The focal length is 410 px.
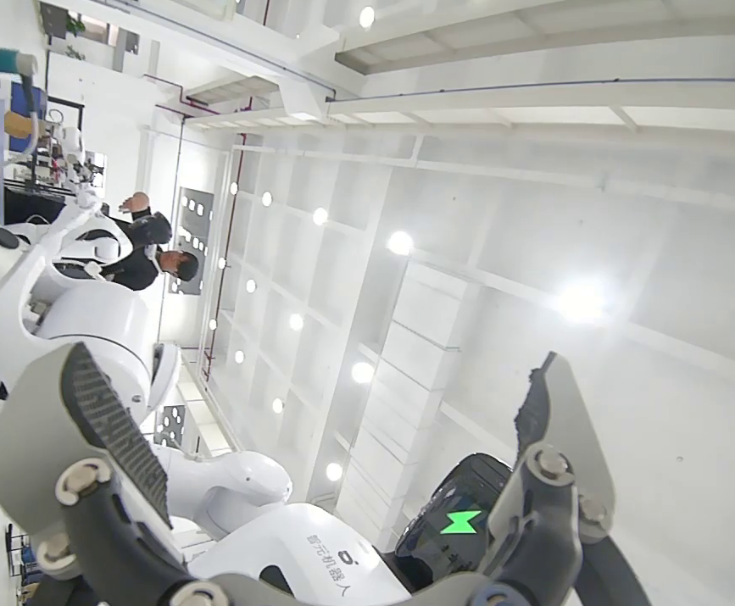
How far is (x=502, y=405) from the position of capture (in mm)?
5015

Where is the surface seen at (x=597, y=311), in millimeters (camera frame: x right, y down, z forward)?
(2420, 89, 4342)

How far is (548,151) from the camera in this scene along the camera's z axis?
4.841 meters

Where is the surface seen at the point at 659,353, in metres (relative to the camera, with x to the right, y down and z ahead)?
(2.871, 0.483, 3.977)

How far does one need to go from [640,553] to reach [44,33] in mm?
10287

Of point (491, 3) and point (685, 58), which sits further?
point (491, 3)

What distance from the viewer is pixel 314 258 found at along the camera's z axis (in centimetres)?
708.2

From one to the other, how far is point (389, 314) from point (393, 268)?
29.00 inches

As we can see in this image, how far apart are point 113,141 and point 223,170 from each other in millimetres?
2180

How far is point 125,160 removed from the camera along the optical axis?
7.463 metres

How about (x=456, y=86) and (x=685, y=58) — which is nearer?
(x=685, y=58)

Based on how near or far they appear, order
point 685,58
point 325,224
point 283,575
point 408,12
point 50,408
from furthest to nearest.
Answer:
point 325,224
point 408,12
point 685,58
point 283,575
point 50,408

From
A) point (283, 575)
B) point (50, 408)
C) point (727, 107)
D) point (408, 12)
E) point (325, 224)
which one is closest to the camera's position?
point (50, 408)

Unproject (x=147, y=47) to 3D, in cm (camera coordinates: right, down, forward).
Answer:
(-389.1, -451.9, 724.1)

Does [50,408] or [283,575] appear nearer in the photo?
[50,408]

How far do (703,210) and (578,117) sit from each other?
4.865 ft

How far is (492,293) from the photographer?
5221 mm

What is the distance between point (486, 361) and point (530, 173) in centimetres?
227.9

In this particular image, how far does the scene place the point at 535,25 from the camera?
423.5cm

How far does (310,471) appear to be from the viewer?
22.002ft

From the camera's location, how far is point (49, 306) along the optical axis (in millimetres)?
235

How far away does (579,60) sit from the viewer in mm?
4218

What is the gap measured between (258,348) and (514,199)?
5353 millimetres
